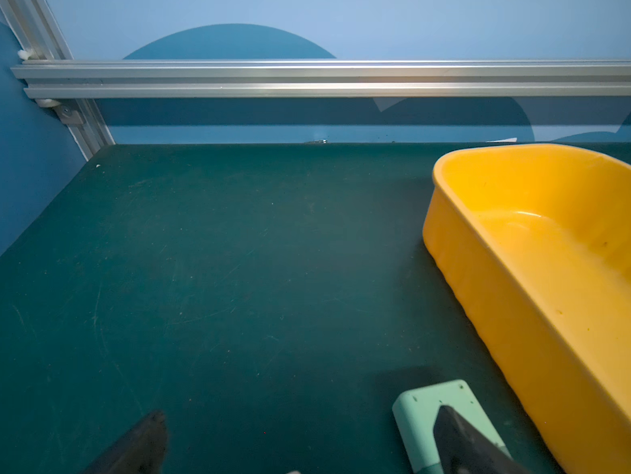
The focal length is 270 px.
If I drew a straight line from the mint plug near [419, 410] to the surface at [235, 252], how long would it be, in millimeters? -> ~180 mm
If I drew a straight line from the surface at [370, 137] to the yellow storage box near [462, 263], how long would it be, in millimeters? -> ~270 mm
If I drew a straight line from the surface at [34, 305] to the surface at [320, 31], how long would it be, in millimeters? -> ~392 mm
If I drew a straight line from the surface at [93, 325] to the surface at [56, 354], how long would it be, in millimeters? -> ~26 mm
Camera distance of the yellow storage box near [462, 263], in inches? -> ~8.0 in
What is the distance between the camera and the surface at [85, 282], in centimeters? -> ~21.6 cm
